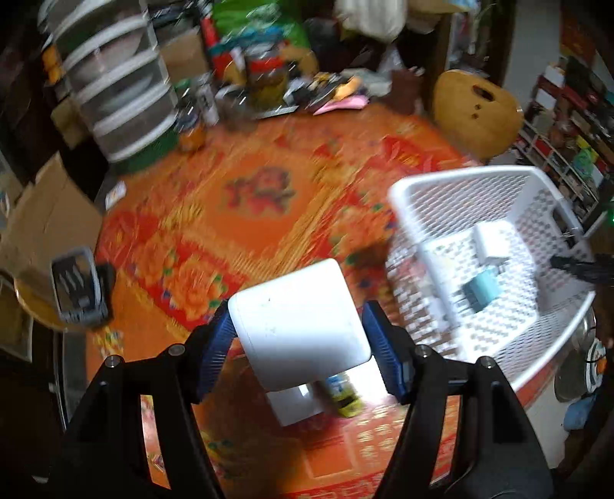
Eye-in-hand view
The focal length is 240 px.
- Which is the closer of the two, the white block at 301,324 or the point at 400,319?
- the white block at 301,324
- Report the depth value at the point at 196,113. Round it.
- 46 centimetres
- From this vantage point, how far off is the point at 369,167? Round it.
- 41 centimetres
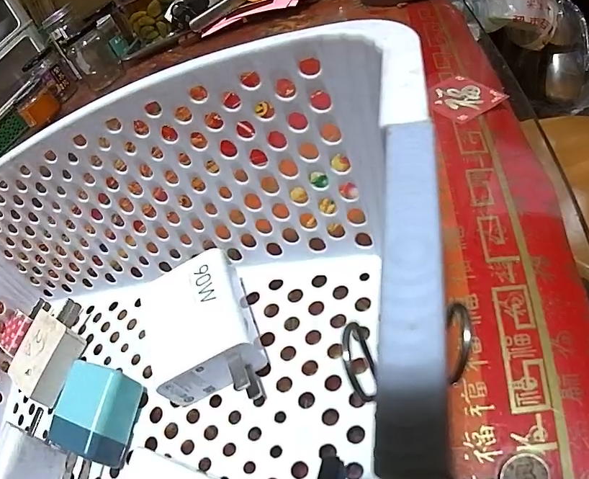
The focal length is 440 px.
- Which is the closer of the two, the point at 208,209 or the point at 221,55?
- the point at 221,55
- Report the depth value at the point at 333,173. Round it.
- 19 centimetres
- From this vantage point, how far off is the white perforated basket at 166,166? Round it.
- 21 centimetres
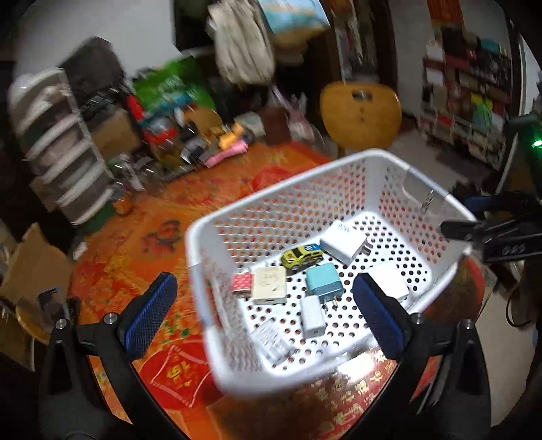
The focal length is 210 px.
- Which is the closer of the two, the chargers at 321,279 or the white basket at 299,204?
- the chargers
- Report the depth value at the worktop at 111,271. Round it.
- 40 centimetres
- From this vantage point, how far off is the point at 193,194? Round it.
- 55 centimetres
